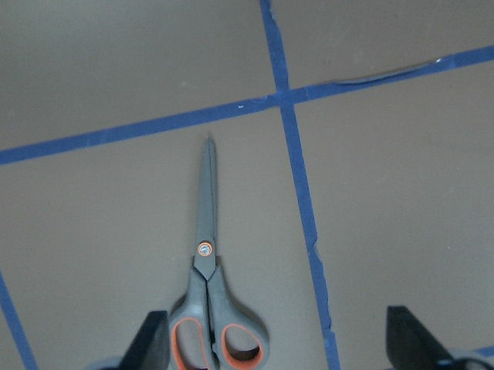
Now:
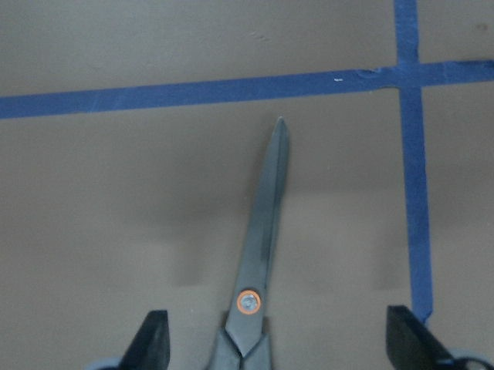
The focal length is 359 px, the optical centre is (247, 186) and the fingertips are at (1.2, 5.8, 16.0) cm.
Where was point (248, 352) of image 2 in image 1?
[209, 277]
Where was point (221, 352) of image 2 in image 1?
[193, 279]
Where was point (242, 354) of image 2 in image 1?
[206, 279]
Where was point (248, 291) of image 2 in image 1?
[204, 243]
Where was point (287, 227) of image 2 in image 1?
[222, 201]
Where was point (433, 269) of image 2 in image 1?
[314, 213]
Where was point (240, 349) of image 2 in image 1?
[204, 276]
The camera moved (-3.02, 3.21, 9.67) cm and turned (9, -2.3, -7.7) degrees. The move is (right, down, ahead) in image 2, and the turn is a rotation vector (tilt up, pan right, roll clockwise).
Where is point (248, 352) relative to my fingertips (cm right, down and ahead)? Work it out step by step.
Same point in image 1: (209, 277)
Lens distortion: small
Corrected for the turn = (209, 277) rotated by (-9, 2.3, 7.7) degrees = (206, 334)
Disparity in x = 206 − 248 = -42 px
Pixels from centre = 206 − 247 = -41 px
Depth = (focal length × move right − pixels from centre × move ahead) ÷ disparity = (359 × (-3.02) − (-41) × 9.67) ÷ (-42) = (-1084.18 − (-396.47)) ÷ (-42) = -687.71 ÷ (-42) = 16.4 cm
Right of the camera = (x − centre x) × depth ÷ focal length = (248 − 247) × 16.4 ÷ 359 = 0.0 cm
Down from the camera = (y − centre y) × depth ÷ focal length = (352 − 186) × 16.4 ÷ 359 = 7.6 cm
Offset = (right, down, depth) − fingertips = (0.0, 7.6, 16.4) − (1.2, 5.8, 16.0) = (-1.2, 1.8, 0.4) cm
If I closed now, would that point be between the fingertips? maybe
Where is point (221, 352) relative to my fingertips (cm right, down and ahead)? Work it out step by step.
Same point in image 1: (193, 279)
Lens distortion: small
Corrected for the turn = (193, 279) rotated by (-9, 2.3, 7.7) degrees = (189, 334)
Disparity in x = 189 − 221 = -32 px
Pixels from centre = 189 − 247 = -58 px
Depth = (focal length × move right − pixels from centre × move ahead) ÷ disparity = (359 × (-3.02) − (-58) × 9.67) ÷ (-32) = (-1084.18 − (-560.86)) ÷ (-32) = -523.32 ÷ (-32) = 16.4 cm
Right of the camera = (x − centre x) × depth ÷ focal length = (221 − 247) × 16.4 ÷ 359 = -1.2 cm
Down from the camera = (y − centre y) × depth ÷ focal length = (352 − 186) × 16.4 ÷ 359 = 7.6 cm
Offset = (right, down, depth) − fingertips = (-1.2, 7.6, 16.4) − (1.2, 5.8, 16.0) = (-2.4, 1.8, 0.4) cm
If I closed now, would that point be between the fingertips? maybe
